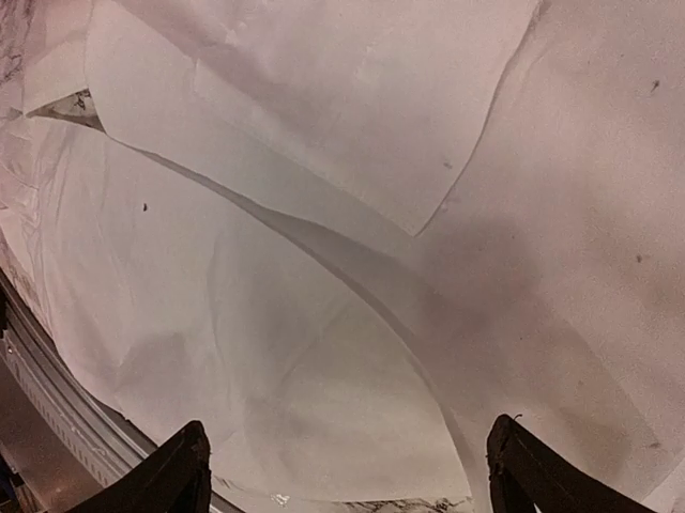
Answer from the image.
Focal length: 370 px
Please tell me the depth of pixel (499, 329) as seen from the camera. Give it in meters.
0.124 m
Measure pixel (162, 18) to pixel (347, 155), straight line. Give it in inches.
5.4 in
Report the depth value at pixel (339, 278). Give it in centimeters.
14.1 cm
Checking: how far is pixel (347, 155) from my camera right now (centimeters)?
13.3 cm
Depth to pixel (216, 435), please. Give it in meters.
0.176 m
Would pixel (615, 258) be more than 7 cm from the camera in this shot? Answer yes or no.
yes
